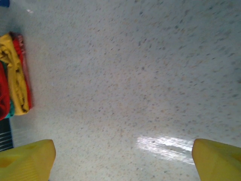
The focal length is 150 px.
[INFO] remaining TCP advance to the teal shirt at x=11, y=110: 275 millimetres.
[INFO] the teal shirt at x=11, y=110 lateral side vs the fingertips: Left.
